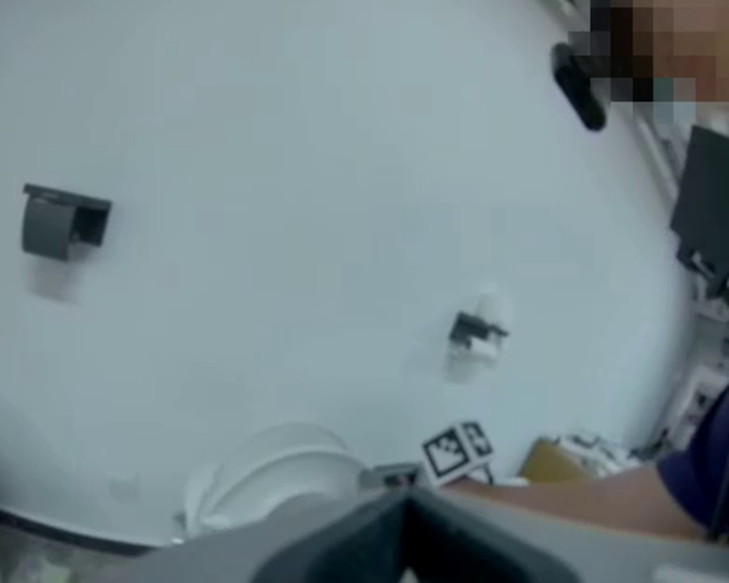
Please tell me whether point [604, 385] or point [169, 215] is farther from the camera.

Point [604, 385].

Can you measure point [589, 337] to point [604, 385] in millimetres?

~556 millimeters.

Next: depth of point [437, 335] minus depth of point [185, 195]. Answer in millimetres.

~264 millimeters.

From the viewpoint of this shot, is point [546, 191] under 2000 millimeters away? Reply YES or NO.

YES.

Distance from point [522, 280] to point [546, 191] in millimetres?

~350 millimeters.

Say how far point [169, 215] is from point [185, 195]. Answer in millimetres.

~55 millimeters.

Can you tell how far point [589, 337] is from the camera in millimetres?

~1166 millimeters.

What is the depth value of point [522, 280] in millimetres?

~925 millimeters.

